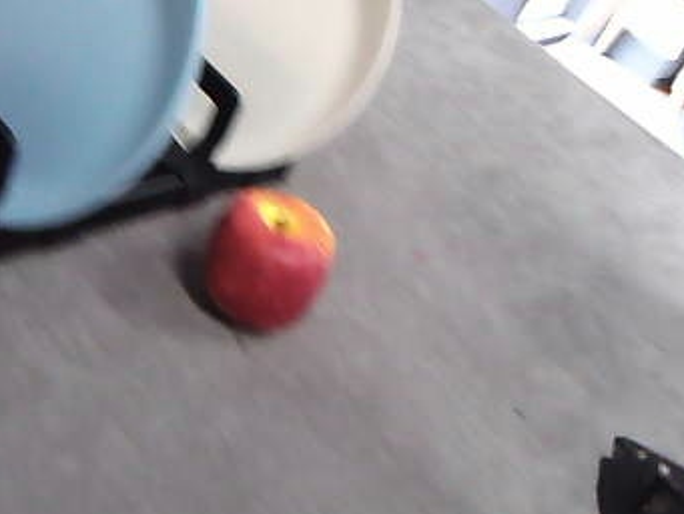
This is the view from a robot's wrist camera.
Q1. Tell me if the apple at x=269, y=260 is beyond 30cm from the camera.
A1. yes

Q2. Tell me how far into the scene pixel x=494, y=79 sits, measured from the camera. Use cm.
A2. 90.9cm

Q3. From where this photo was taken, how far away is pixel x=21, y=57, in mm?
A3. 483mm

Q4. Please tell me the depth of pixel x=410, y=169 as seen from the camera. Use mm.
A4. 717mm

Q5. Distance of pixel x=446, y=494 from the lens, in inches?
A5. 19.2in

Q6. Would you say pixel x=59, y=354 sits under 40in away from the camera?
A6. yes

